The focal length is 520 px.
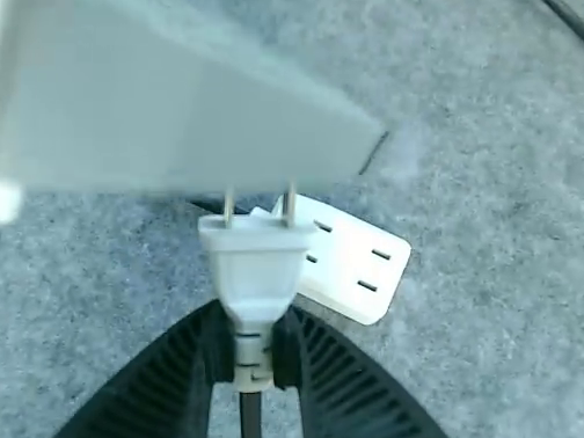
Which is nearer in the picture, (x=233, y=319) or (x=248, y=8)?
(x=233, y=319)

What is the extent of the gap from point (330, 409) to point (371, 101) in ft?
0.553

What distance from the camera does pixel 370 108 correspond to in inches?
9.19

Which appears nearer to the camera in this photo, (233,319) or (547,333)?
(233,319)

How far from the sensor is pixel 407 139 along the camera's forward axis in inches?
9.09

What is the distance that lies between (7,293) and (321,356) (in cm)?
13.9

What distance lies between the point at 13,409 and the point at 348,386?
0.456 feet

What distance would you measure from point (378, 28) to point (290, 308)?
0.565 feet

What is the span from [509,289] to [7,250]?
0.643 feet

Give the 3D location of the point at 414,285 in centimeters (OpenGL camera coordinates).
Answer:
(4.8, -2.6, -21.1)

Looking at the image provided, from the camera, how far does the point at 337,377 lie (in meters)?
0.100

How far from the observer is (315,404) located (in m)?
0.094

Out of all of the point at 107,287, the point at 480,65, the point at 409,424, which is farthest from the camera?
the point at 480,65

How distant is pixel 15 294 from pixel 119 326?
1.58 inches

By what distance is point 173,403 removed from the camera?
0.093 m

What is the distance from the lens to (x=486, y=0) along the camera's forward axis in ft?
0.863

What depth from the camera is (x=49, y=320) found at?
0.191 m

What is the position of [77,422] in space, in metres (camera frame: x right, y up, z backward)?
(-0.035, -0.033, -0.085)

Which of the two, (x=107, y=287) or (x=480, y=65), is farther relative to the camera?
(x=480, y=65)

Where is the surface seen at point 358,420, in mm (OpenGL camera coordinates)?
(11, -34, -90)

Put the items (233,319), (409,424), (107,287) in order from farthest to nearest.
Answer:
1. (107,287)
2. (233,319)
3. (409,424)

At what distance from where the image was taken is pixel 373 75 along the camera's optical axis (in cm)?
23.9

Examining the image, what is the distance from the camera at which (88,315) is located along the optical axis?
7.58 inches
